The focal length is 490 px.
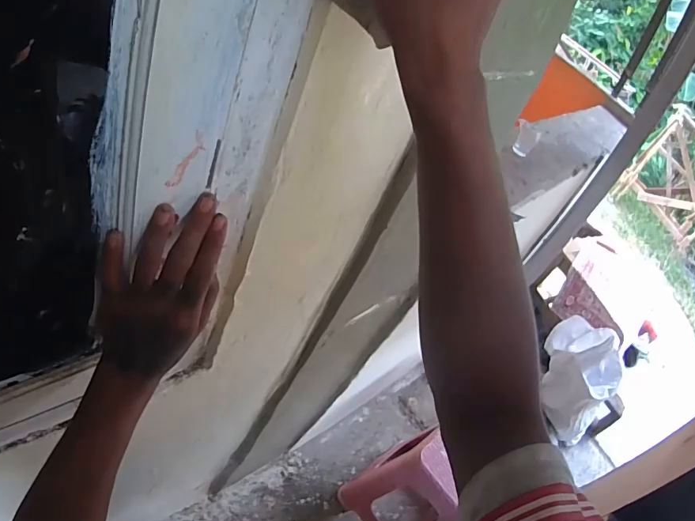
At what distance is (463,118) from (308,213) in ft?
0.804

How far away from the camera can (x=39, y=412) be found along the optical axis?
0.409m

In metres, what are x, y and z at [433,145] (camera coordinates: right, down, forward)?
(0.049, -0.062, 0.262)

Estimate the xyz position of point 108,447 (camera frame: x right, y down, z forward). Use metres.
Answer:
(-0.193, 0.164, 0.355)

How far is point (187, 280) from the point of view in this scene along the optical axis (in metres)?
0.358

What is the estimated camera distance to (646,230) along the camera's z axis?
198.83 inches

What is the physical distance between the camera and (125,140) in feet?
0.878

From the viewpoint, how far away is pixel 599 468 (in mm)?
2088

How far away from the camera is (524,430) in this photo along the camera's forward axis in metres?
0.309

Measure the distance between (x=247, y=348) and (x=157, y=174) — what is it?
367 mm

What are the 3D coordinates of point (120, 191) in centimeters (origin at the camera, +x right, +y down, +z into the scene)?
(-15.0, -4.5, 29.5)

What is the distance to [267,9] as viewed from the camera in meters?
0.258

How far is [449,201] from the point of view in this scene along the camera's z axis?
0.913 ft

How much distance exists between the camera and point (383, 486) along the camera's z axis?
59.42 inches
